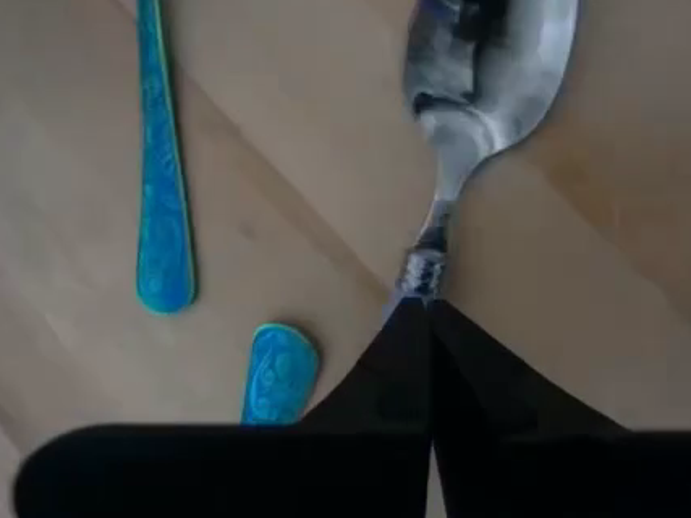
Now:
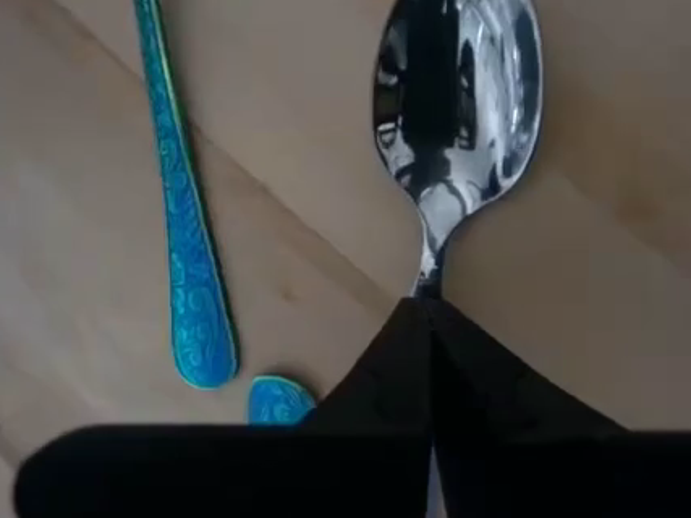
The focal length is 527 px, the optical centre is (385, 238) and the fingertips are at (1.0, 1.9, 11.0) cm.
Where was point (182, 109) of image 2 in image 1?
[168, 49]
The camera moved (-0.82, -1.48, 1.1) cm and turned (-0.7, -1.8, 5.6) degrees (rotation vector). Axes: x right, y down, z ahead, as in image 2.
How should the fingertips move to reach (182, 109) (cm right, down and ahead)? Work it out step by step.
Match in image 1: (168, 49)
Lens distortion: small
Corrected for the turn = (168, 49) rotated by (0.7, 1.8, -5.6) degrees = (169, 65)
Parallax in y = 65 − 109 = -44 px
Pixels from centre = 65 − 238 = -173 px
Depth = (focal length × move down − pixels from centre × move ahead) ÷ parallax = (527 × (-1.48) − (-173) × 1.1) ÷ (-44) = (-779.96 − (-190.3)) ÷ (-44) = -589.66 ÷ (-44) = 13.4 cm
Right of the camera = (x − centre x) × depth ÷ focal length = (182 − 385) × 13.4 ÷ 527 = -5.2 cm
Down from the camera = (y − centre y) × depth ÷ focal length = (109 − 238) × 13.4 ÷ 527 = -3.3 cm
From the fingertips = (right, down, depth) − fingertips = (-5.2, -3.3, 13.4) − (1.0, 1.9, 11.0) = (-6.2, -5.2, 2.4) cm
Between the fingers? no
